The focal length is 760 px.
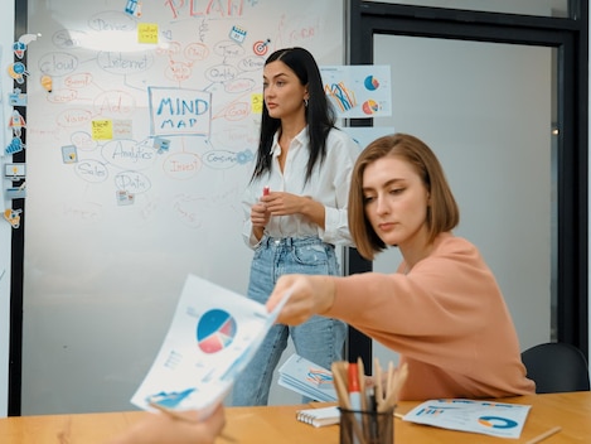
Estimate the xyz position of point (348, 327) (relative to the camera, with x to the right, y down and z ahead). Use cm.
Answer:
(22, 43, 311)

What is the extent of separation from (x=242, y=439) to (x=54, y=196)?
2.00 m

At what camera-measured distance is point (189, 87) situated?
3039mm

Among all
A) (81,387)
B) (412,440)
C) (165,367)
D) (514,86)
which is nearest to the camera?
(165,367)

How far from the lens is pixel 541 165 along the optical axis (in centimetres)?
364

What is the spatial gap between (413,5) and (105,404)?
2.15 meters

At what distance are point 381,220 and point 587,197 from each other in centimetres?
237

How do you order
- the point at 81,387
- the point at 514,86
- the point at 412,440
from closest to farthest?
1. the point at 412,440
2. the point at 81,387
3. the point at 514,86

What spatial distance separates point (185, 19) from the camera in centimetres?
305

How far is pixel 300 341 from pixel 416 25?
1.64 meters

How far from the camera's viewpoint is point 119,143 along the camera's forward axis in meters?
2.97

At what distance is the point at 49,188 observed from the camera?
289 centimetres

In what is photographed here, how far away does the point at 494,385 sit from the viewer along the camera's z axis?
1.46m

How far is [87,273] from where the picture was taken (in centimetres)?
296

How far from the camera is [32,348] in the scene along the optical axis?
9.53 ft

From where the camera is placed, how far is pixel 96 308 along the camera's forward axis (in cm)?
297

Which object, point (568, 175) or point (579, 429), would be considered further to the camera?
point (568, 175)

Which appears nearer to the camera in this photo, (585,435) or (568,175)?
(585,435)

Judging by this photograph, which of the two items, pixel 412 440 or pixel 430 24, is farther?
pixel 430 24

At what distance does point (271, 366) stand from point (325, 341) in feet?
0.70

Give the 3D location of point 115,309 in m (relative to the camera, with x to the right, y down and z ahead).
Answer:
(-0.72, 0.35, 2.99)

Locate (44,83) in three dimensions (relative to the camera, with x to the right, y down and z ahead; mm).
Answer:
(-962, -529, 2883)

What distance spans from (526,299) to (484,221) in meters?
0.44
